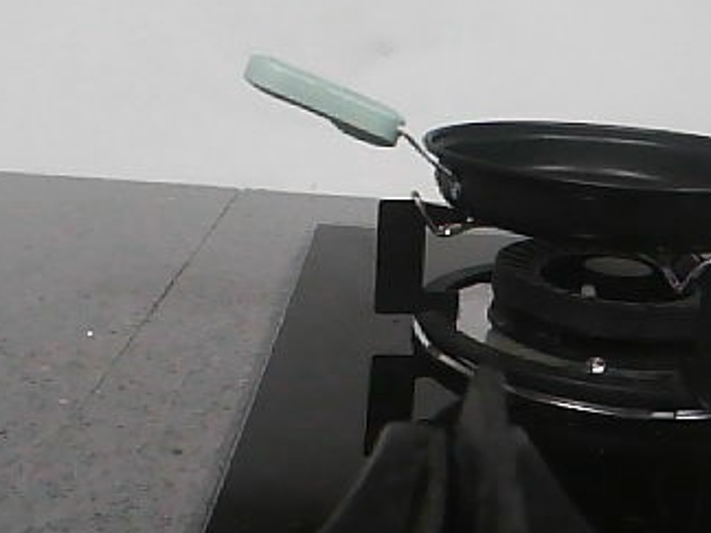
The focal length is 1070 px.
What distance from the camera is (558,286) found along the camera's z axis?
45.1cm

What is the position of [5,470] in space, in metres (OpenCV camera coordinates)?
(-0.112, 0.066, 0.362)

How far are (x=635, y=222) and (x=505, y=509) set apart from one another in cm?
29.6

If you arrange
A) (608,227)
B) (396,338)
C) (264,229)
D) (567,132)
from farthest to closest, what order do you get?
1. (264,229)
2. (567,132)
3. (396,338)
4. (608,227)

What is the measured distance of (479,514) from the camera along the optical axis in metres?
0.109

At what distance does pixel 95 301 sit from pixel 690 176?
11.40 inches

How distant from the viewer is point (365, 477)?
4.32 inches

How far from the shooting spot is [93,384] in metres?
0.430

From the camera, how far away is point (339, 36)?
0.722 meters

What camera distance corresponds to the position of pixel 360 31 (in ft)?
2.364

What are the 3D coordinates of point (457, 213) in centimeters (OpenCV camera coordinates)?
(4.2, -2.2, 44.3)

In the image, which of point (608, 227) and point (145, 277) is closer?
point (608, 227)

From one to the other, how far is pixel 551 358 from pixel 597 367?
0.021m

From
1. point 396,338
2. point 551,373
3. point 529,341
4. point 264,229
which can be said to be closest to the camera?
point 551,373

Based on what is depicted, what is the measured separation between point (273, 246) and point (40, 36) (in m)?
0.237

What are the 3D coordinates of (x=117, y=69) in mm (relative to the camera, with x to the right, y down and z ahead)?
(-157, -132, 738)

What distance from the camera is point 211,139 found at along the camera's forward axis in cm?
75.0

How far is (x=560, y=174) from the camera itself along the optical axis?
0.522 m

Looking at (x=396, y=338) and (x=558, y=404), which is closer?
(x=558, y=404)

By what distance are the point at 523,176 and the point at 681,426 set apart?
112 mm

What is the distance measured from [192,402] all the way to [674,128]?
0.444m

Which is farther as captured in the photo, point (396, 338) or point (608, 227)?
point (396, 338)

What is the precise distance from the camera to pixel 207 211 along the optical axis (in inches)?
27.35
